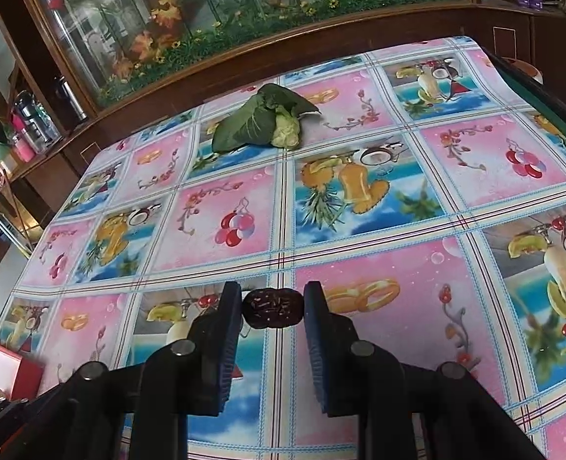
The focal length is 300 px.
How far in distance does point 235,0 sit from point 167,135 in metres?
0.87

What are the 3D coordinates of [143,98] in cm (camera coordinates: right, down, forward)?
(-59.7, -56.1, 111.5)

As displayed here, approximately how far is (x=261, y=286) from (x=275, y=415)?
0.10 meters

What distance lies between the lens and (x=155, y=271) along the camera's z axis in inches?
10.78

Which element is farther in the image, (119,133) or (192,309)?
(119,133)

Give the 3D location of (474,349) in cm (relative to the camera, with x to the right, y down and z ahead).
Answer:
(11.3, 7.1, 14.2)

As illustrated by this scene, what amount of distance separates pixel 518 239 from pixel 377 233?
11.4 centimetres

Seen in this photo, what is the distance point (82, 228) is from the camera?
1.292ft

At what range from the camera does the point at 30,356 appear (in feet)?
0.80

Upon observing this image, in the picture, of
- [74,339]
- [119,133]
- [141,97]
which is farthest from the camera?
[119,133]

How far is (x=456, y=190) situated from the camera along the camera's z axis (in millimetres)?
224

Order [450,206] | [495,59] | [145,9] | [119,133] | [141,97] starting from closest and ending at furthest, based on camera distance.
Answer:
[450,206] < [495,59] < [145,9] < [141,97] < [119,133]

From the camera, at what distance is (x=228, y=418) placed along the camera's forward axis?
16.2 cm

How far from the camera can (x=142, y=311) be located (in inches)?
9.56

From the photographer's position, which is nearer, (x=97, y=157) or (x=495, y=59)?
(x=495, y=59)

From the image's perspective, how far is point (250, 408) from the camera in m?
0.16

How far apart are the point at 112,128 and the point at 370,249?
142.2 centimetres

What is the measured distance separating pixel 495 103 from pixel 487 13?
1.01 m

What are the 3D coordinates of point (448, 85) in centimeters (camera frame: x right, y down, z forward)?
(22.5, -19.0, 33.0)

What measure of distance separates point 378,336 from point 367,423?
0.407 ft

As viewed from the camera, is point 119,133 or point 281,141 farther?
point 119,133

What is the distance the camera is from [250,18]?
3.229 ft

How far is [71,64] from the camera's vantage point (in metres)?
1.01
